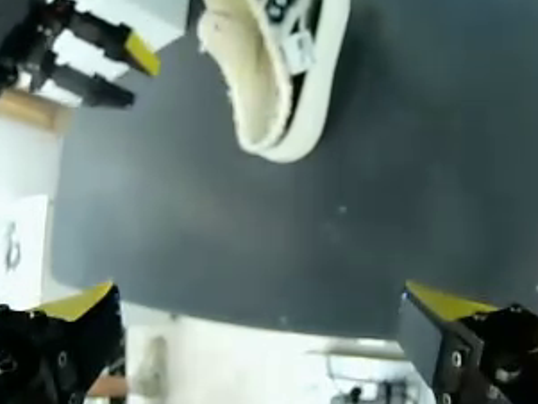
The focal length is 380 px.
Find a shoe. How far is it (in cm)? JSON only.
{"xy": [270, 25], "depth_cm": 30.5}
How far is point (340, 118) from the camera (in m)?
0.350
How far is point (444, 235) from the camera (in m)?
0.267
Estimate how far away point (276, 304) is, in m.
0.345
